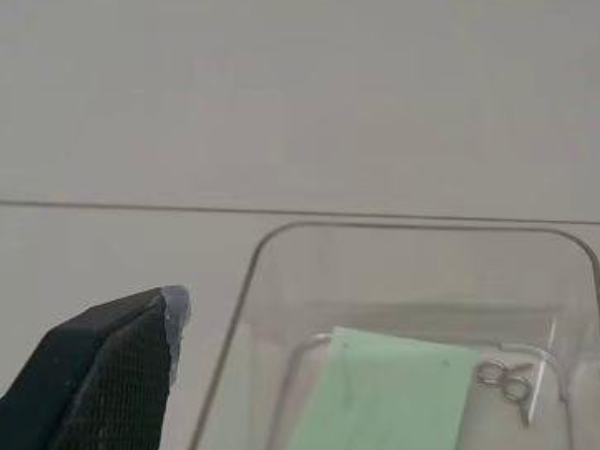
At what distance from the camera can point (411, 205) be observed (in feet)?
0.975

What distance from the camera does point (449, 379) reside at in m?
0.234

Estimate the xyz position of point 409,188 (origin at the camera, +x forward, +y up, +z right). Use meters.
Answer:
(0.307, 0.017, 0.052)

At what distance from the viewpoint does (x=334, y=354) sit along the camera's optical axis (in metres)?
0.249

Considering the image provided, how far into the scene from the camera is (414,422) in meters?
0.223

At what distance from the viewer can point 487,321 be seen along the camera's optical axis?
0.250 metres

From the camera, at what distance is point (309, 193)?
0.316m

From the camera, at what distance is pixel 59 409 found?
6.7 cm

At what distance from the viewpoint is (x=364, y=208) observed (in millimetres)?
300

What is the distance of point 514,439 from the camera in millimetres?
214
